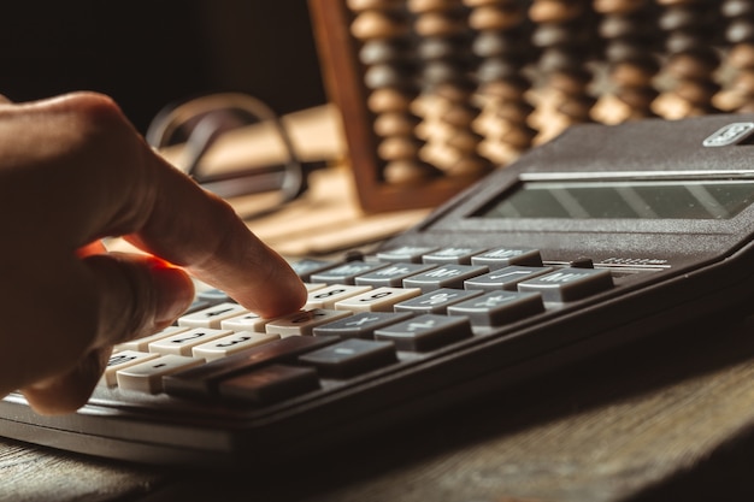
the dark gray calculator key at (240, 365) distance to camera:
317 mm.
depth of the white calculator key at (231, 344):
339 mm.
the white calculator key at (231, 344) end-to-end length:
17 mm.
